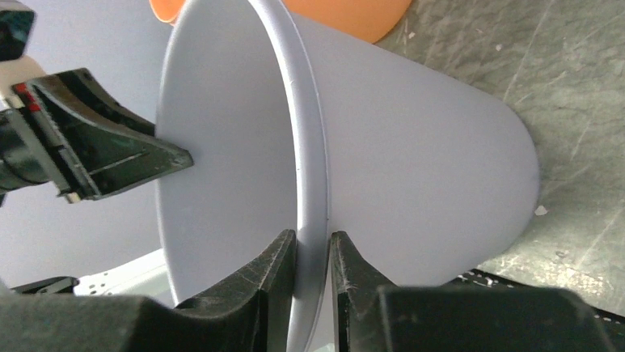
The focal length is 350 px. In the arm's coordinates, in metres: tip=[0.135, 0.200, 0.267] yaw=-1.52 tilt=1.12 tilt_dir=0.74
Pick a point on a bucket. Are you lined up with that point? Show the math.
Bucket: at (339, 139)
Spot straight below the gripper: (408, 221)
Error right in the picture ≈ 0.006 m, ignoring height (the point only appears left of the landing spot because of the viewpoint)
Error up in the picture ≈ 0.041 m
Picture right, in the arm's axes = (cos(yaw), sin(yaw)) = (cos(-1.52), sin(-1.52)) = (0.051, -0.999)
Picture up, in the arm's axes = (-sin(yaw), cos(yaw)) = (0.999, 0.051)
Move = error right × picture right + error up × picture up = 0.006 × (0.051, -0.999) + 0.041 × (0.999, 0.051) = (0.041, -0.004) m
New position = tip + move = (0.135, 0.200) + (0.041, -0.004) = (0.176, 0.196) m
Distance to move = √(0.041² + (-0.004)²) = 0.041 m
Lined up (within 0.02 m)? 0.041 ≥ 0.02, so no
